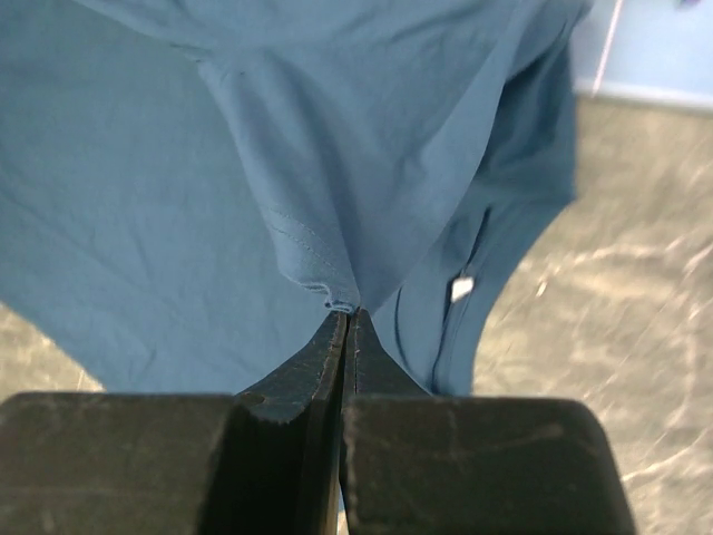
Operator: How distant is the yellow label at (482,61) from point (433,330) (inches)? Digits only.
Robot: yellow label not found
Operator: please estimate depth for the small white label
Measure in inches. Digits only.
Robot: 11.8
